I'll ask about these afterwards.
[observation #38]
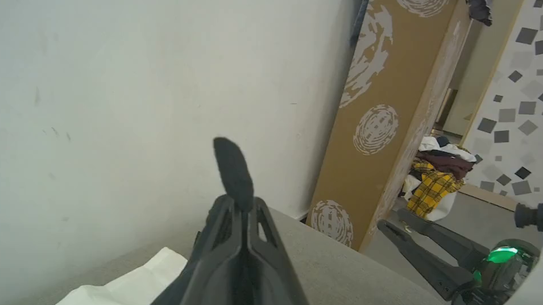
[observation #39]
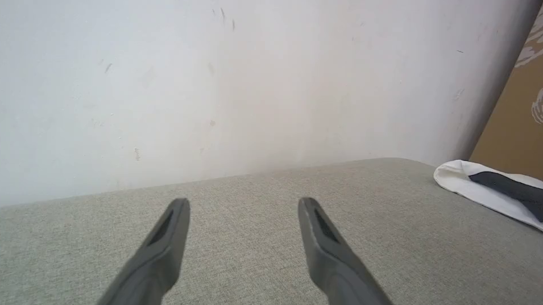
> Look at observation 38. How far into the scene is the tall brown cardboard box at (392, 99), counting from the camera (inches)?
38.0
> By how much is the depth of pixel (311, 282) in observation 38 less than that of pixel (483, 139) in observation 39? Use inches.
18.2
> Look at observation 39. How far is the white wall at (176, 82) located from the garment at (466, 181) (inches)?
17.9
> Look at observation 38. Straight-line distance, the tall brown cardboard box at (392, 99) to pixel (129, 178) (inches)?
32.8
